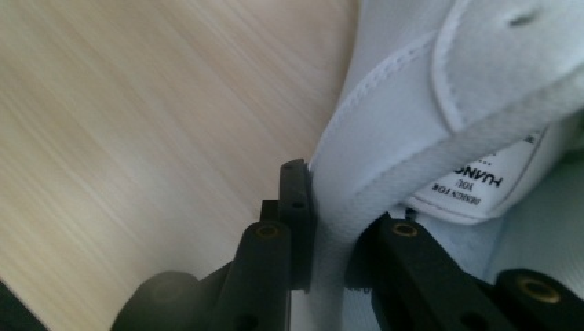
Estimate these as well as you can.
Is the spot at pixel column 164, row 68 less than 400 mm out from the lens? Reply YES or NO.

YES.

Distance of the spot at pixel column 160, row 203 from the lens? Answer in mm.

Approximately 183 mm.

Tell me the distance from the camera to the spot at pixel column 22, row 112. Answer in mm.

Approximately 184 mm.

